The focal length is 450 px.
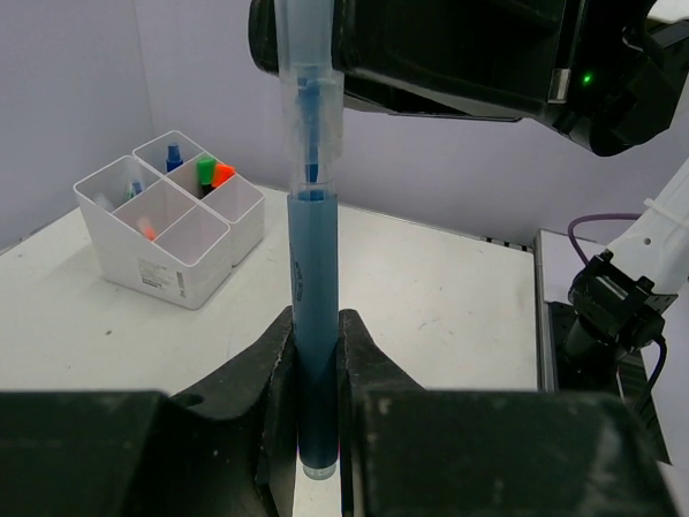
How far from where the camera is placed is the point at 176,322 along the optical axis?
0.532m

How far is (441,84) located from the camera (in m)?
0.098

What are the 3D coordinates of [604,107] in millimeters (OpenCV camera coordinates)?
(131, -76, 230)

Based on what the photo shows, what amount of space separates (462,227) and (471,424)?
806mm

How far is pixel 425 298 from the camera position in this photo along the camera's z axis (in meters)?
0.615

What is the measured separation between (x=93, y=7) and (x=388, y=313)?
0.640 m

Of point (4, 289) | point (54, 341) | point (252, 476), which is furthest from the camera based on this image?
point (4, 289)

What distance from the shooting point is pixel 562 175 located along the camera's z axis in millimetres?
714

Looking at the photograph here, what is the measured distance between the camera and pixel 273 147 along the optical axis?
0.826 meters

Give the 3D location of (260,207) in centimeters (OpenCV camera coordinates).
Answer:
(-11.9, -7.2, 64.5)

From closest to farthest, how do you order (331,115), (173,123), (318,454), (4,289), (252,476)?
(252,476) → (331,115) → (318,454) → (4,289) → (173,123)

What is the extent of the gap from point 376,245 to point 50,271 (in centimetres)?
45.1

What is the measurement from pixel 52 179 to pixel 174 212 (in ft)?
0.852

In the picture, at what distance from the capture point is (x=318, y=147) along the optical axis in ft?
0.305

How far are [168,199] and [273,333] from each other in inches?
20.25

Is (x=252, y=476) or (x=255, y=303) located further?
(x=255, y=303)

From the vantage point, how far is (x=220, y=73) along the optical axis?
0.777 metres

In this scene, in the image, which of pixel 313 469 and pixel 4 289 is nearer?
pixel 313 469

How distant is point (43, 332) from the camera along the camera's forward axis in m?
0.498

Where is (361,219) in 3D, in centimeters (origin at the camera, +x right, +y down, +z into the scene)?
(2.8, -6.5, 75.6)

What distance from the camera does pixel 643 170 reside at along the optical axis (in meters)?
0.678

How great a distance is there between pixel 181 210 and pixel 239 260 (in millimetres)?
102

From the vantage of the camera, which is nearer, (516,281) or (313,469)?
(313,469)
